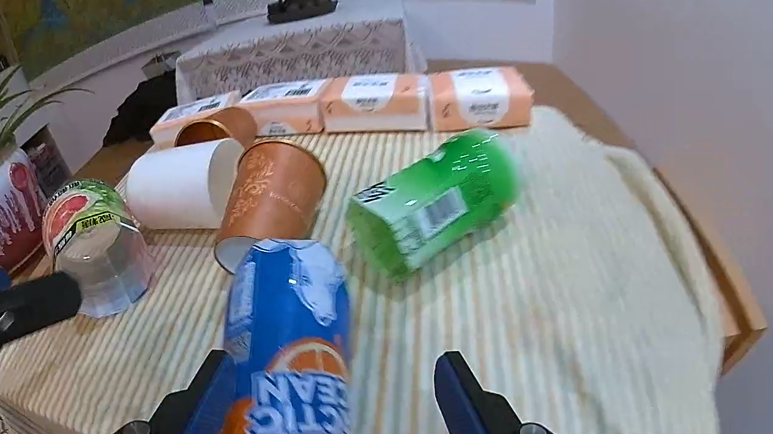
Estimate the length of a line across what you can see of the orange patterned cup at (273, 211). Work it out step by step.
Actual size ≈ 6.1 cm
Opposite edges: (229, 198), (313, 223)
Apparent size = sqrt((313 - 229)^2 + (223 - 198)^2) = 88 px
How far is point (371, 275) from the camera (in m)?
0.252
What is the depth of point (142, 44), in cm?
156.6
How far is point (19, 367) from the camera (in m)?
0.235
